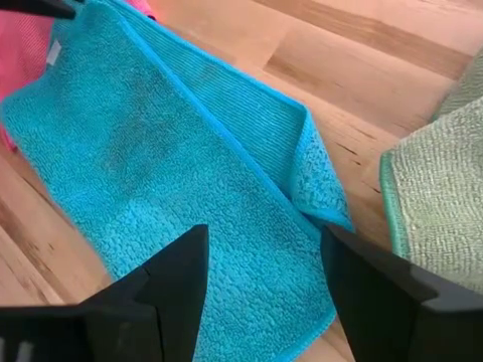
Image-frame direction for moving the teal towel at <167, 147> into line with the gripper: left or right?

Right.

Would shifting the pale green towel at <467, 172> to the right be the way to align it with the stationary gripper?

No.

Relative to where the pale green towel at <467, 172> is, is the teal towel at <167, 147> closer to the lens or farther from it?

Farther.

